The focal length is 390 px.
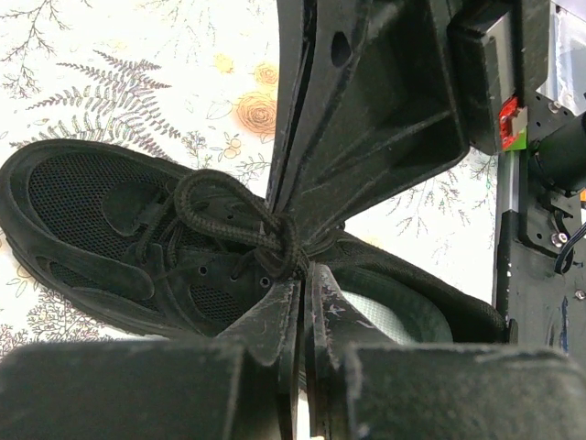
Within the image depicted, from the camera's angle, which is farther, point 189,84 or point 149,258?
point 189,84

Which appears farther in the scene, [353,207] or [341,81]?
[353,207]

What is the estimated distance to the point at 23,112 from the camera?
0.893ft

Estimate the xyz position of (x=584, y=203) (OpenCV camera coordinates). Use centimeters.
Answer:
(30.7, -1.7, 39.5)

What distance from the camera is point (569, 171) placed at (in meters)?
0.358

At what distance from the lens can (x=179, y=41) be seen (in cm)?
33.1

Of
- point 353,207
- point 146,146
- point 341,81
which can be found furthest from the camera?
point 146,146

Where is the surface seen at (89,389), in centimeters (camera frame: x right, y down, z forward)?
(-1.6, 1.3, 3.1)

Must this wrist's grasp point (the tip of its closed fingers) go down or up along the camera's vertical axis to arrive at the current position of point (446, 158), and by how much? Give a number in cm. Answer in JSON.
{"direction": "up", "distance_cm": 4.2}

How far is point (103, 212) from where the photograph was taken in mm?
191

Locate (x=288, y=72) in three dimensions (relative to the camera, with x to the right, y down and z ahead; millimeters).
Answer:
(-1, -47, 125)

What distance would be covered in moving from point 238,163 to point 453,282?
20.0cm

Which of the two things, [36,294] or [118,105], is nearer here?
[36,294]

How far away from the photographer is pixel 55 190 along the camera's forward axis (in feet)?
0.641

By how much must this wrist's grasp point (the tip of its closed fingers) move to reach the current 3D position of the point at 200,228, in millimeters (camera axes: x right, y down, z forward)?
(-46, -17, 22)

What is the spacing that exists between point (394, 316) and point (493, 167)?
239 mm

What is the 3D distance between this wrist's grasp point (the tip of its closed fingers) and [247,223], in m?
0.058

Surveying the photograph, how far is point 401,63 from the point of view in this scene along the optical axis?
0.120m

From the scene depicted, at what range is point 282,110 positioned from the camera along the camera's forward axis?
131 millimetres

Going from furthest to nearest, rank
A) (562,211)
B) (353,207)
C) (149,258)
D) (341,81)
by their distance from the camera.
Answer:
(562,211) > (149,258) > (353,207) > (341,81)

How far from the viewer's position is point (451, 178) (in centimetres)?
36.2

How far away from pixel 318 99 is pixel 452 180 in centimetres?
28.7

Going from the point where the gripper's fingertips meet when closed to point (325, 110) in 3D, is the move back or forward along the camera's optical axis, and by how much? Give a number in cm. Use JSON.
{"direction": "back", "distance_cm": 3.8}

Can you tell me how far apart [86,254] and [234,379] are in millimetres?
184

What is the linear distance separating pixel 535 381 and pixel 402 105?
11.3 centimetres

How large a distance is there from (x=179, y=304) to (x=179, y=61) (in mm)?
219

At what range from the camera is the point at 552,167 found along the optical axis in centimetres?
36.9
